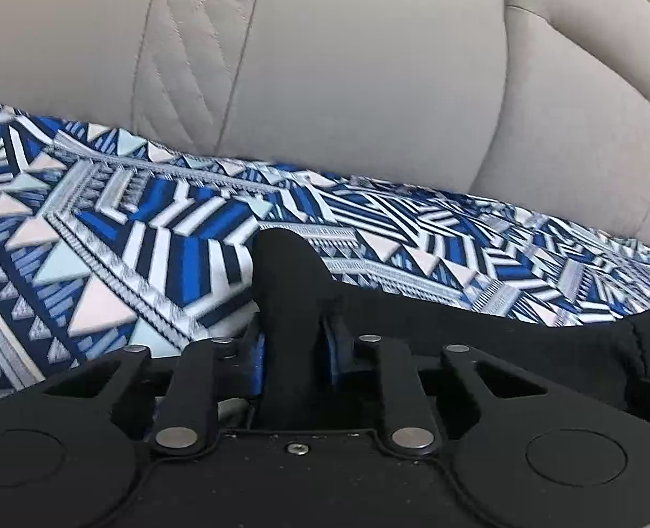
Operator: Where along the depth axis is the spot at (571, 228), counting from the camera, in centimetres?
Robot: 48.2 cm
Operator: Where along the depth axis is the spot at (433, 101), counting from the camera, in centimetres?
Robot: 36.7 cm
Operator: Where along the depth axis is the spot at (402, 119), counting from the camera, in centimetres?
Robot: 36.7 cm
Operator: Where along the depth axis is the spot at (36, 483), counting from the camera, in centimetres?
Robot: 4.3 cm
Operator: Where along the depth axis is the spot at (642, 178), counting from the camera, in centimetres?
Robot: 48.3 cm
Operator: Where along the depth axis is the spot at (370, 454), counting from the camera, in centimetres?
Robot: 6.1 cm
